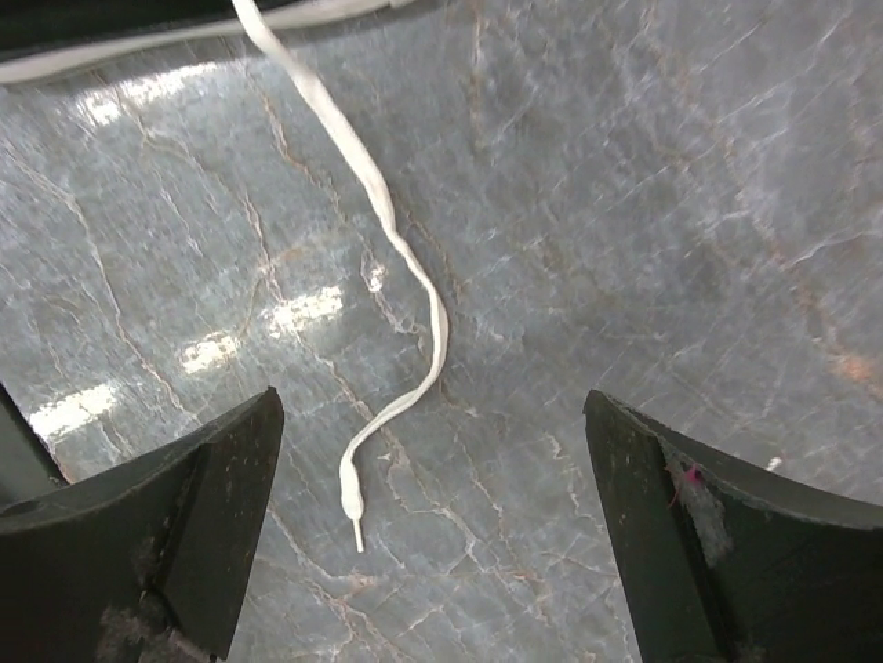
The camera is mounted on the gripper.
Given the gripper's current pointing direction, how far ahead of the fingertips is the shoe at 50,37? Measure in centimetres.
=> Looking down the gripper's axis, the fingertips are behind the shoe at 50,37 by 11.0 centimeters.
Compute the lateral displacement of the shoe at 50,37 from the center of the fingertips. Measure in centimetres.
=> Taken left-right from the claw, the shoe at 50,37 is located 12.7 centimeters left.
